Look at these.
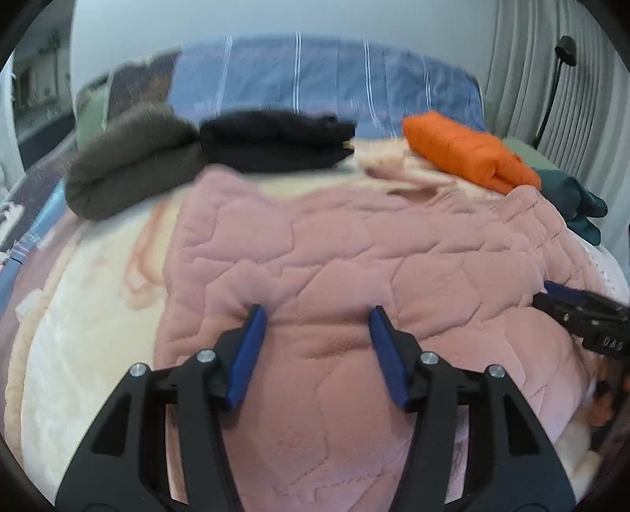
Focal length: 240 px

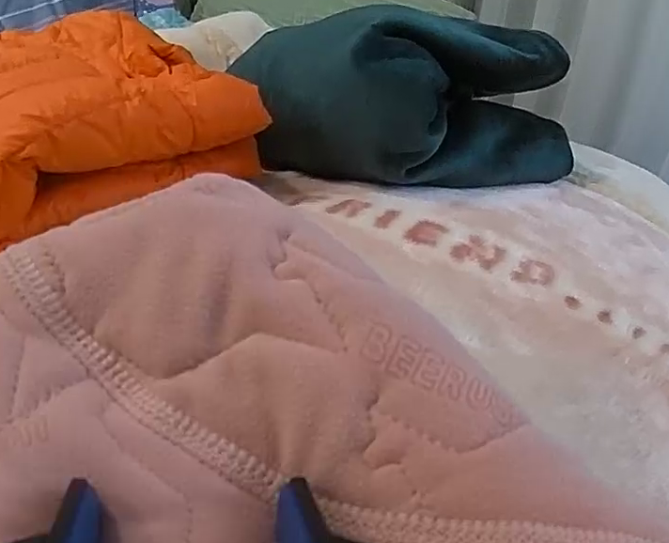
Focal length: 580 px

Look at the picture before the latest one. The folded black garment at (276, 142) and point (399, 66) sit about 99.2 cm from each other.
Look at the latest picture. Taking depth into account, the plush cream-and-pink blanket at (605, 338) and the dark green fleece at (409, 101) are 18.9 cm apart.
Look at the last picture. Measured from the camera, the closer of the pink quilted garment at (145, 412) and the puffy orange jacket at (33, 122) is the pink quilted garment.
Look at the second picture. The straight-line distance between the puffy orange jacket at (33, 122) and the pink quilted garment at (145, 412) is 21.1 cm.
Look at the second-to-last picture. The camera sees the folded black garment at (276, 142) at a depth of 31.7 cm.
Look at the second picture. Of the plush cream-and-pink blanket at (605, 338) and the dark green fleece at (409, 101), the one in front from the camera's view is the plush cream-and-pink blanket.
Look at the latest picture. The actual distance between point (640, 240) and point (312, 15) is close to 73.6 cm.
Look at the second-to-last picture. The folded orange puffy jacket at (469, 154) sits 37.6 cm from the camera.
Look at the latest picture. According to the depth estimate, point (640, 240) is 41.4 cm from the camera.
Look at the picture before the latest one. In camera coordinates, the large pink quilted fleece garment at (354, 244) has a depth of 14.5 cm.
